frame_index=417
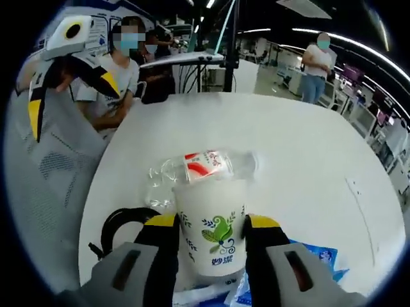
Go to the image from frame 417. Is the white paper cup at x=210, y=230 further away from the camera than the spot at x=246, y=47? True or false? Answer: False
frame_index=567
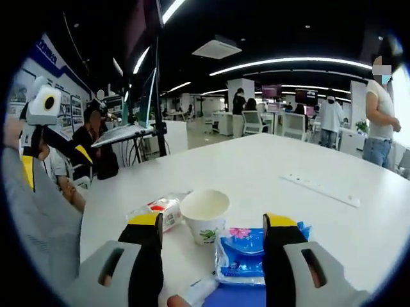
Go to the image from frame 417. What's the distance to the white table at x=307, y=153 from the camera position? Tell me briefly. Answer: Roughly 269 mm.
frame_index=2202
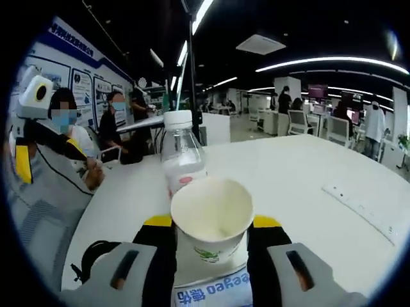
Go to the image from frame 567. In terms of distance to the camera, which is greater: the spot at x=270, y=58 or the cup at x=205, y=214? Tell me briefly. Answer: The spot at x=270, y=58 sits farther back.
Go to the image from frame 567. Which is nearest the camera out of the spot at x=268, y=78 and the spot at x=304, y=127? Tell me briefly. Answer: I'd say the spot at x=304, y=127.
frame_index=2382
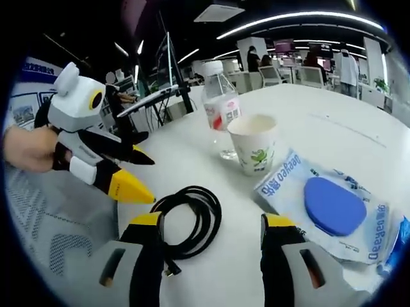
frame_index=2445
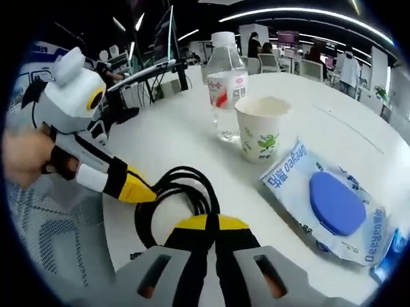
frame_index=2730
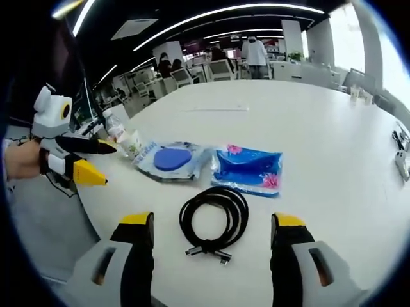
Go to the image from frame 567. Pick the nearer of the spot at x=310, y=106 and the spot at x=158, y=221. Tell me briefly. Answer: The spot at x=158, y=221 is closer to the camera.
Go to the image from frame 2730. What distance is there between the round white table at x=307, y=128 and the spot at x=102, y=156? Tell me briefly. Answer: They're about 796 mm apart.
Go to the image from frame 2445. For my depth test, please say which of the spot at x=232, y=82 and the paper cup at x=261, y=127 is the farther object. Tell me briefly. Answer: I think the spot at x=232, y=82.
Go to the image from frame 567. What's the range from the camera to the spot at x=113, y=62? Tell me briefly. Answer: The depth is 842 mm.
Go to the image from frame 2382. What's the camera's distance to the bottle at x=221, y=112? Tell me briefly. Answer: Somewhere near 200 mm.
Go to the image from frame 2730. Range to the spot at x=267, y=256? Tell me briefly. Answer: The camera is 135 mm from the spot at x=267, y=256.
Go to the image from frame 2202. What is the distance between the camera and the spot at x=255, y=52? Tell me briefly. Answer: I'd say 2626 mm.
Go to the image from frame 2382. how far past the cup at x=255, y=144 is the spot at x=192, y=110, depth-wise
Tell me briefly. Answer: 531 mm more distance.
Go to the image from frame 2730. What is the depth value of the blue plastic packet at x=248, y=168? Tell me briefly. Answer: Estimated at 244 mm.
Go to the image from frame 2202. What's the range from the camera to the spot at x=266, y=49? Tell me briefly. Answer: The depth is 2314 mm.
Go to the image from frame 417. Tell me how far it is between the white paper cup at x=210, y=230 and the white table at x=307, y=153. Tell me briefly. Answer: 303 mm or so.
